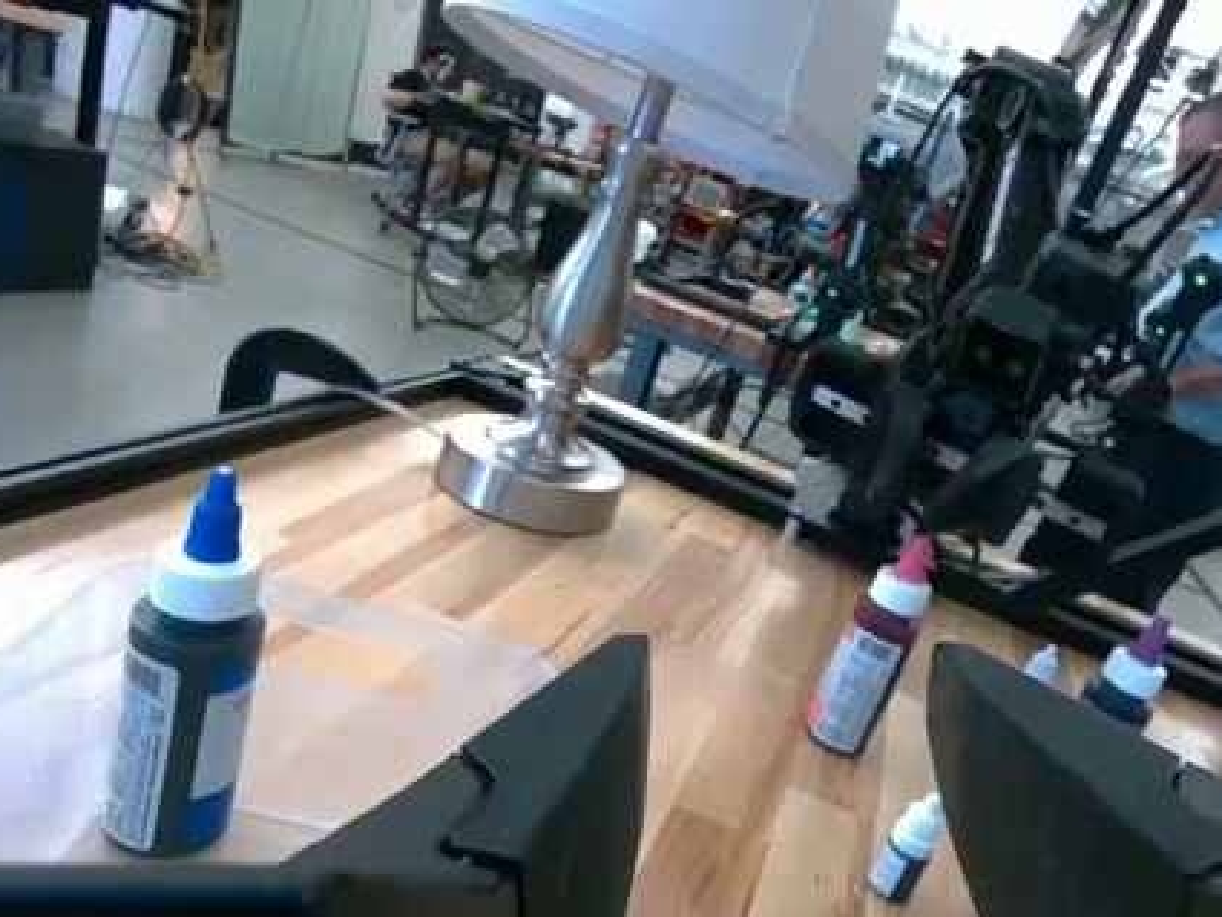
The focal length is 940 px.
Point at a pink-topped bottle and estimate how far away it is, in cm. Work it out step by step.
Position in the image: (872, 651)
Endpoints: (828, 745), (927, 537)
Size in the image = sqrt((927 - 828)^2 + (745 - 537)^2) = 230 px
Actual size ≈ 11.9 cm
Distance from the camera = focal length * actual size / size in the image = 940 * 11.9 / 230 = 48.6 cm
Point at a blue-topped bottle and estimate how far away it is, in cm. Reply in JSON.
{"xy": [194, 622], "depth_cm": 26.0}
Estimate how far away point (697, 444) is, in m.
0.865
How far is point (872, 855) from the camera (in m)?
0.415
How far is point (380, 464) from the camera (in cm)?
62.1
